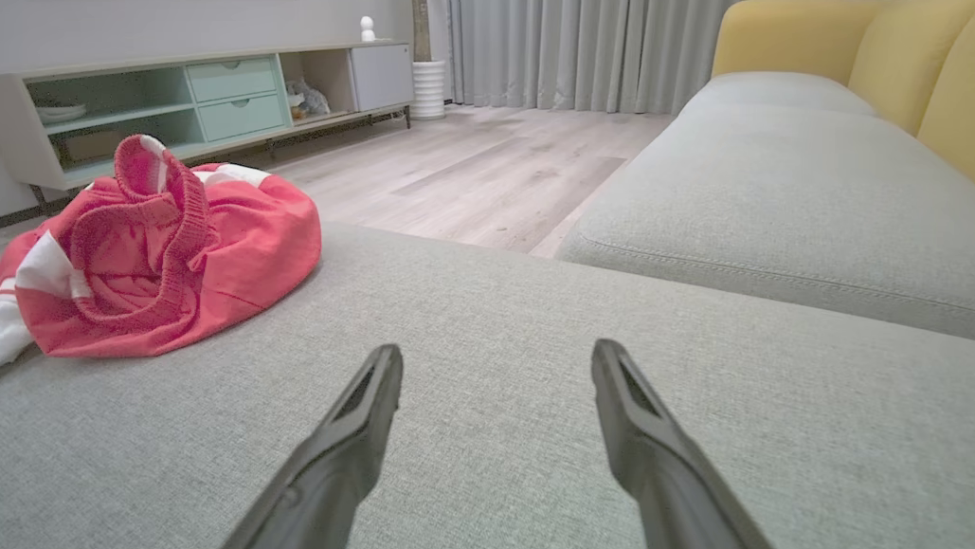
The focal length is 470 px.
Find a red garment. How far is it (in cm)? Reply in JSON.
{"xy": [179, 246], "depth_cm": 31.4}
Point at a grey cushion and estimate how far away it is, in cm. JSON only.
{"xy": [781, 203], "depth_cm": 57.3}
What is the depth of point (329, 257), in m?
0.428
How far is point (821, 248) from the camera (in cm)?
48.9
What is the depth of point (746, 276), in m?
0.497
